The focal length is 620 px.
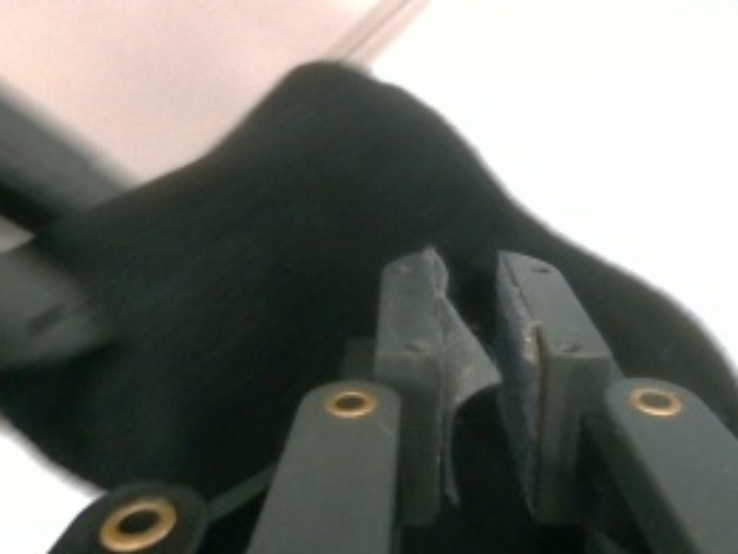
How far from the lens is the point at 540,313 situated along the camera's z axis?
81mm

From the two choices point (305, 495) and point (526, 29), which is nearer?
point (305, 495)

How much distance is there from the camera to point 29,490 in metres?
0.143

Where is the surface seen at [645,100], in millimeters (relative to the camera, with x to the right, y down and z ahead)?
(71, -45, 153)

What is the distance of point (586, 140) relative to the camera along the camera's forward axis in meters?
0.152

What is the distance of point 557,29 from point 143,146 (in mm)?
122

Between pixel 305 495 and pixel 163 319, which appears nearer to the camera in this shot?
pixel 305 495

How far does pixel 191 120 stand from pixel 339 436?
142 millimetres

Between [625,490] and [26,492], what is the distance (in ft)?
0.443

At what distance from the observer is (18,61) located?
0.675 ft

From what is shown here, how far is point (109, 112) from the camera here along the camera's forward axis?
18.8cm

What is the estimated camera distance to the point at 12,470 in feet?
0.479

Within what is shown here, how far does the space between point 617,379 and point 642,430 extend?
12 mm

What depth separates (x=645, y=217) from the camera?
140mm

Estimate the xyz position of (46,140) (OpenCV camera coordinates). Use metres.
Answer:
(-0.051, -0.022, 0.100)

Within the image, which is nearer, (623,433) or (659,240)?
(623,433)

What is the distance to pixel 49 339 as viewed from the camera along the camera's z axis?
0.080 metres

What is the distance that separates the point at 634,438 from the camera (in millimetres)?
60

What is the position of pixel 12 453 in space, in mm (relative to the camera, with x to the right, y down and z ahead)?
(-82, 41, 148)

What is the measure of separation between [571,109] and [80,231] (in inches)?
4.78

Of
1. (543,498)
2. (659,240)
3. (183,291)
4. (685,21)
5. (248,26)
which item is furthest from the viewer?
(248,26)

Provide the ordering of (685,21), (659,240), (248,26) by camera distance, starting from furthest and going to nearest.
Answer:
(248,26) → (685,21) → (659,240)

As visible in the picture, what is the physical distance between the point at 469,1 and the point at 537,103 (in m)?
0.043
